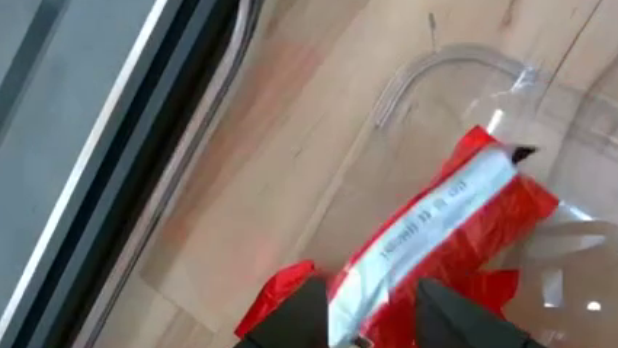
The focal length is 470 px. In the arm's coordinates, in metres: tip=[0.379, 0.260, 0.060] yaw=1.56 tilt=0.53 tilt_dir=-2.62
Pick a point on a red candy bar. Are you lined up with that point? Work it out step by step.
Red candy bar: at (442, 261)
Where the gripper would land: (381, 294)
Offset right in the picture ≈ 0.015 m
Offset up in the picture ≈ 0.008 m
Picture right, in the arm's axes = (cos(yaw), sin(yaw)) = (cos(1.56), sin(1.56)) = (0.011, 1.000)
Picture up, in the arm's axes = (-sin(yaw), cos(yaw)) = (-1.000, 0.011)
Move = offset right × picture right + offset up × picture up = 0.015 × (0.011, 1.000) + 0.008 × (-1.000, 0.011) = (-0.008, 0.015) m
New position = tip + move = (0.379, 0.260) + (-0.008, 0.015) = (0.371, 0.275) m
Distance to move = √((-0.008)² + 0.015²) = 0.017 m
Lined up (within 0.02 m)? 0.017 < 0.02, so yes
